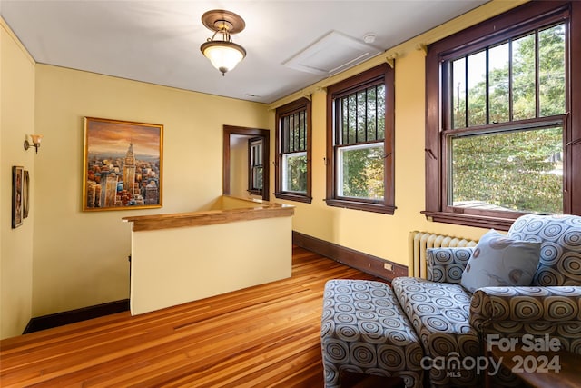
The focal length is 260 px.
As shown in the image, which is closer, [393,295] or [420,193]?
[393,295]

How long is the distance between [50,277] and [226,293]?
106 inches

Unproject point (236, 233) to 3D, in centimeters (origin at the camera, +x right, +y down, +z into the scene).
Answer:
(-60, 44, 293)

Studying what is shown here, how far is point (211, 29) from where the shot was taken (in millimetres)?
2607

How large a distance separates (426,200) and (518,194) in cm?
77

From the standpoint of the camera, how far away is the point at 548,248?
64.7 inches

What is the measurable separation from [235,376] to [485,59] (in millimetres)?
3317

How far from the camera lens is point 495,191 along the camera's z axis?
94.7 inches

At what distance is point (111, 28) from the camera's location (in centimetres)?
268

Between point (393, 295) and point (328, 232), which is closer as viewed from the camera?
point (393, 295)

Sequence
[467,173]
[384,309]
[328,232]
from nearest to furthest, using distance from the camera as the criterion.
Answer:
[384,309] < [467,173] < [328,232]

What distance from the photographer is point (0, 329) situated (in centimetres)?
249

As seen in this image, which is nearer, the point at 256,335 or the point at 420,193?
the point at 256,335

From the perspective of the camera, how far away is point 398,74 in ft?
10.1

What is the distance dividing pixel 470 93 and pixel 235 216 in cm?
267

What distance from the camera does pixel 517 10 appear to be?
2152mm

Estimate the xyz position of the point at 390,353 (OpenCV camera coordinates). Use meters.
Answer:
(0.53, 0.84, 1.39)

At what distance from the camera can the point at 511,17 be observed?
219 cm

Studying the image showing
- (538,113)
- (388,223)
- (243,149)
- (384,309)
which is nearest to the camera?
(384,309)

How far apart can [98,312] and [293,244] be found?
3.21m

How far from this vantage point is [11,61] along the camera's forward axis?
8.82 ft

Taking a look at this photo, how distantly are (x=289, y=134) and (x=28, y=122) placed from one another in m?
3.75

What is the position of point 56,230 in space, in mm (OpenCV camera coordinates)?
(-3249, 505, 3656)
